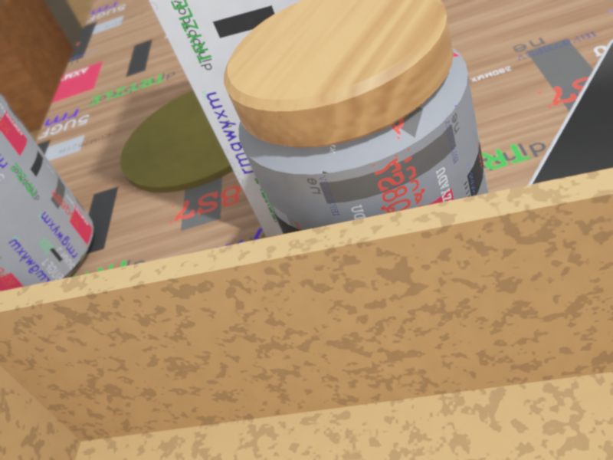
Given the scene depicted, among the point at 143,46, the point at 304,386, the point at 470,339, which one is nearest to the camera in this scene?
the point at 470,339

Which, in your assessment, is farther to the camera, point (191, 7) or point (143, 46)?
point (143, 46)

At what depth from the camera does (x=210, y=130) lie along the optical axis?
1.219 ft

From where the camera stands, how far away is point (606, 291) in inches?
6.80

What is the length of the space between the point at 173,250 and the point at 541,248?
190mm

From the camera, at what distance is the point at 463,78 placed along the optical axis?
178 mm

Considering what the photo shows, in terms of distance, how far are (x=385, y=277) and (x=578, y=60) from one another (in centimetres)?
20.4

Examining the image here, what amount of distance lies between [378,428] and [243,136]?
0.100m

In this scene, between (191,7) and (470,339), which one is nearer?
(470,339)

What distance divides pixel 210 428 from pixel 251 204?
9.7 cm

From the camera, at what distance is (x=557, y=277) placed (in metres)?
0.170

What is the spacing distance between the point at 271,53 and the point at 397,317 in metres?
0.081

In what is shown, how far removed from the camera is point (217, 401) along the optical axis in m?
0.218

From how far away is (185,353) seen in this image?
0.200 m

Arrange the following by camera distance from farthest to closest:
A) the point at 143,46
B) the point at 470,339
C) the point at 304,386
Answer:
the point at 143,46, the point at 304,386, the point at 470,339

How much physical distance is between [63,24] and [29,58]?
42.9cm

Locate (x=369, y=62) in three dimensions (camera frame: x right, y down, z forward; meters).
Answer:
(0.015, -0.041, 0.161)

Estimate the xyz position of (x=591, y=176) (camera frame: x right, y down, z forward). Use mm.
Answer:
(68, -13, 156)

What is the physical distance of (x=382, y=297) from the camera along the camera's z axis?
0.585 feet

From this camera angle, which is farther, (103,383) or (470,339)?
(103,383)

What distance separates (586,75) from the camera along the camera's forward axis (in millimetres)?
307

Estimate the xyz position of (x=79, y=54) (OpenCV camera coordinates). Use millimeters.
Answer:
(-184, -143, 534)

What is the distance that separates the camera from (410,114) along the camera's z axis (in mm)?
167
